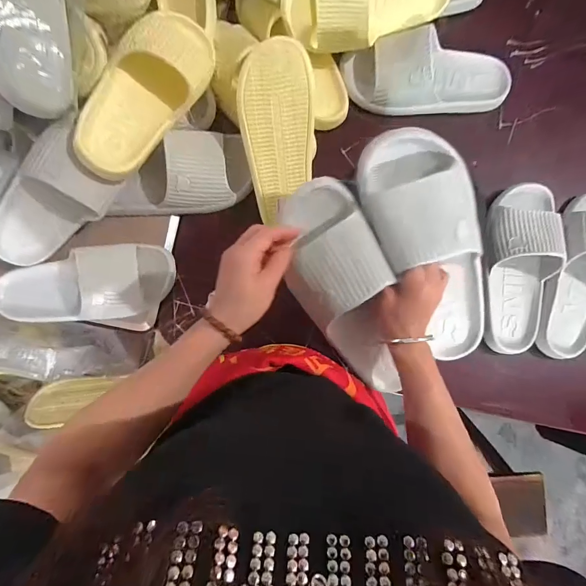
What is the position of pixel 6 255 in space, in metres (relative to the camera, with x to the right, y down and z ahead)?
(-0.390, -0.050, 0.473)

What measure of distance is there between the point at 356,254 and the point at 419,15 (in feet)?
1.390

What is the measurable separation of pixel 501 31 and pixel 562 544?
161.7 centimetres

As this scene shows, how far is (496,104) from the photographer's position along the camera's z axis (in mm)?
578

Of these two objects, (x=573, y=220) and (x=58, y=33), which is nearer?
(x=58, y=33)

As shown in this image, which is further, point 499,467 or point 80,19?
point 499,467

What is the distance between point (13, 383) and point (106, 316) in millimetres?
611

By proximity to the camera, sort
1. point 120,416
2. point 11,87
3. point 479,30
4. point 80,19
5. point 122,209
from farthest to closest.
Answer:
point 479,30
point 122,209
point 80,19
point 11,87
point 120,416

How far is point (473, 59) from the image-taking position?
58.1 centimetres

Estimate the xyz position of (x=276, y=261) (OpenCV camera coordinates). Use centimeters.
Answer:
(-1.6, -3.2, 34.9)

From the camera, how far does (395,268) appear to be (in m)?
0.379

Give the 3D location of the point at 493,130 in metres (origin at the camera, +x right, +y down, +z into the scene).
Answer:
(0.342, -0.276, 0.597)

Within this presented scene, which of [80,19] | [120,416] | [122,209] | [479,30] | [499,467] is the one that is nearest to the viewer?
[120,416]

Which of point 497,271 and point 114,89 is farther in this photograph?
point 497,271

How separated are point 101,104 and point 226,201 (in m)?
0.191

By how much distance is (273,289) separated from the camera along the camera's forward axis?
34.1cm

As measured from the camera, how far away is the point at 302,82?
47.7 centimetres

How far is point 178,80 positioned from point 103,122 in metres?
0.107

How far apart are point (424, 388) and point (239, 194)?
0.384m

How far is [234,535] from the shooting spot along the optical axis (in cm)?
15.7

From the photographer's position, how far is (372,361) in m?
0.455

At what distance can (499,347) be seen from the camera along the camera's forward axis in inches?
21.30

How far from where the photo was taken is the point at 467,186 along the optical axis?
1.240 feet
